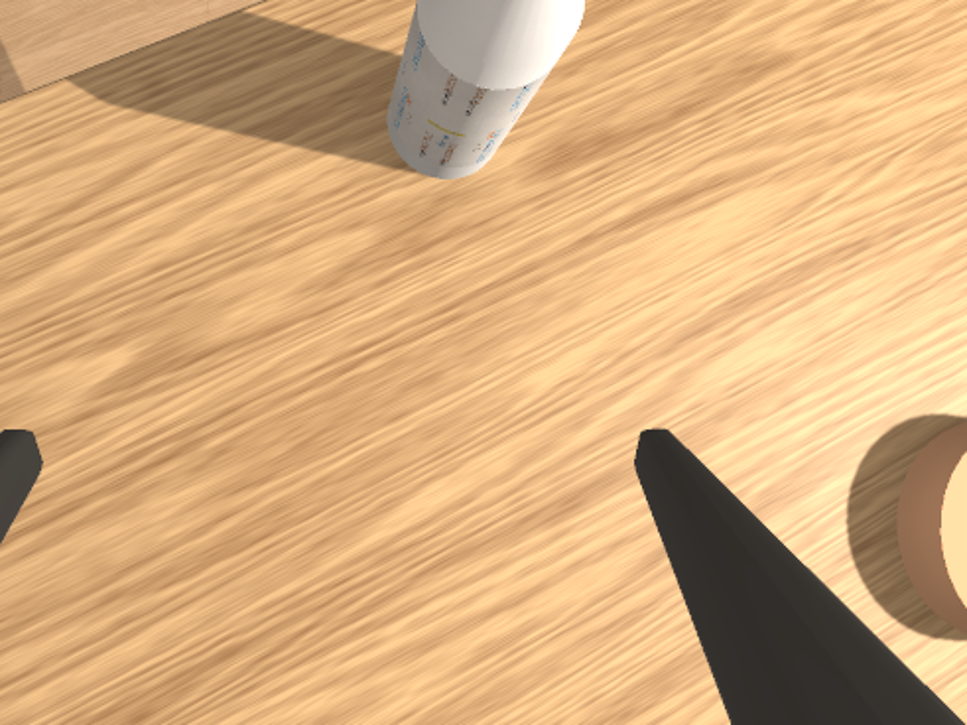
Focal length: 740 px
Q: Sideways, where's the roll of tape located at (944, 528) compared to the fingertips? [inches]
A: 9.7 inches right
Q: Test item: indicate whether the bottle is located left or right of the gripper.
A: right
Q: I need the approach-axis distance from the fingertips to the bottle. [inches]
A: approximately 5.6 inches
Q: Is moving up or moving down in the wrist cam view what aims the gripper at the roll of tape?
A: down
